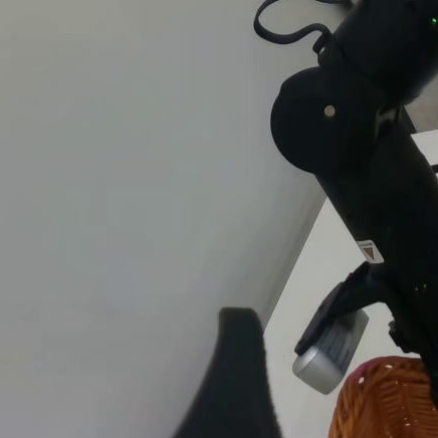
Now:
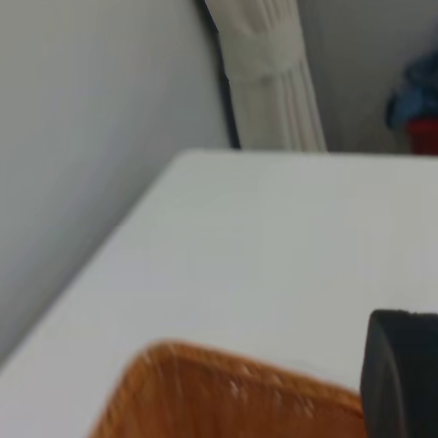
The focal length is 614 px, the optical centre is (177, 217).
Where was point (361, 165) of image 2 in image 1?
out of view
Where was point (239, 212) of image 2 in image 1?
out of view
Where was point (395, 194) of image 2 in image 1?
out of view
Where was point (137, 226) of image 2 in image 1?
[329, 251]
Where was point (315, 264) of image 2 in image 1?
out of view
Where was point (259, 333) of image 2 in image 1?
out of view
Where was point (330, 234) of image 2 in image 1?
out of view
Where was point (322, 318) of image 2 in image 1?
out of view
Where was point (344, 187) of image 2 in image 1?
out of view
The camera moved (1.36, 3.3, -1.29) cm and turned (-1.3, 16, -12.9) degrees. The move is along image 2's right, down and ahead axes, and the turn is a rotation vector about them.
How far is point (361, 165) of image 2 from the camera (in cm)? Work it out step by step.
In image 1: out of view, so can't triangulate
Estimated depth: about 85.4 cm
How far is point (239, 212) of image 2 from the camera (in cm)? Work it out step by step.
In image 1: out of view, so can't triangulate
Estimated depth: about 84.2 cm
